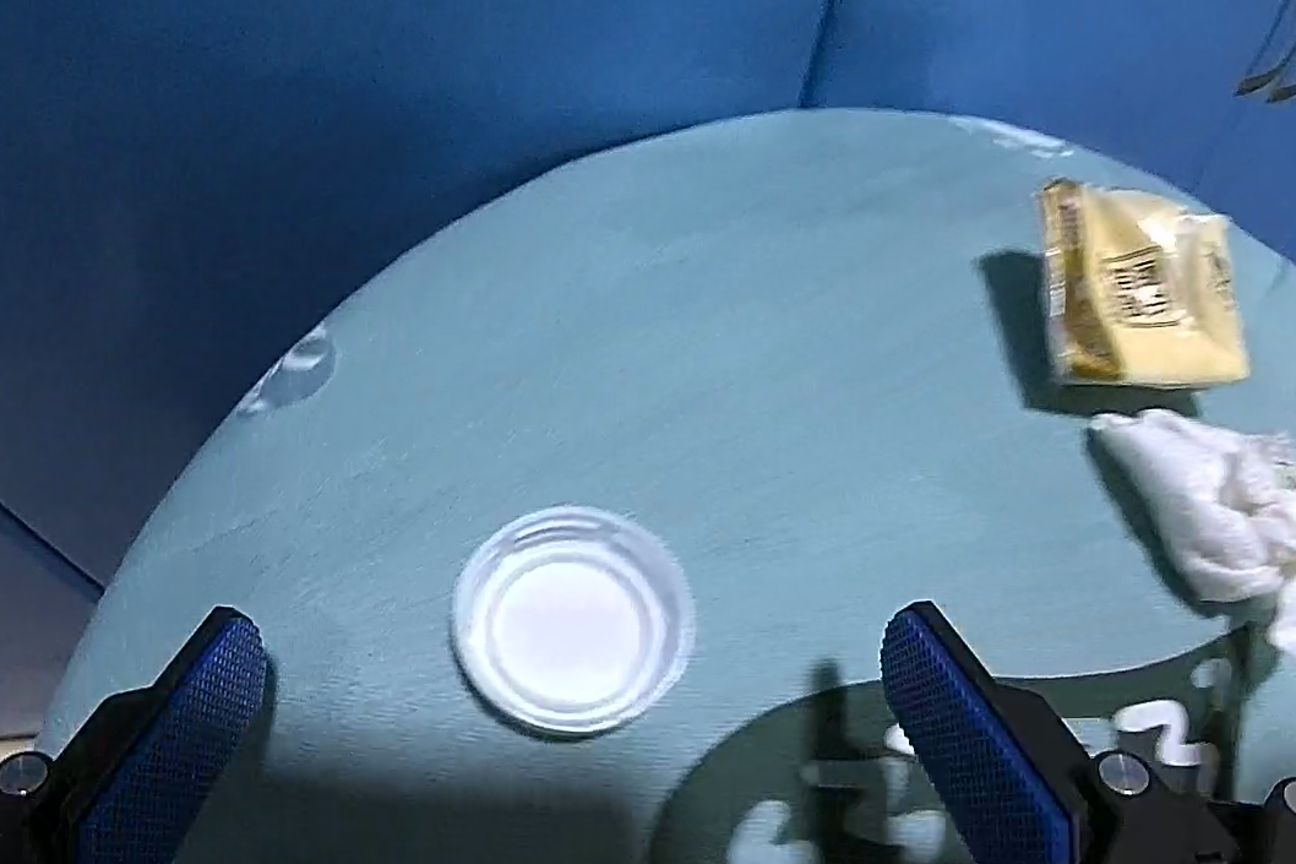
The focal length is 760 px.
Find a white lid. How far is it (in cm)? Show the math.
Location: (570, 610)
Endpoints: (489, 538), (653, 701)
Span in the image = √((653 - 489)² + (701 - 538)²) = 231 px
True span ≈ 4.1 cm
Depth = focal length · true span / span in the image = 760 · 4.1 / 231 = 13.5 cm
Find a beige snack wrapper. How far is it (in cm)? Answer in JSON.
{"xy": [1134, 267], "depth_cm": 15.9}
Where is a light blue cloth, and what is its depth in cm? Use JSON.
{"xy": [767, 340], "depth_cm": 17.4}
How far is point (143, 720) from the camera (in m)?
0.078
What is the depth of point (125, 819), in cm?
6.7
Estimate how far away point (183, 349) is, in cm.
24.8
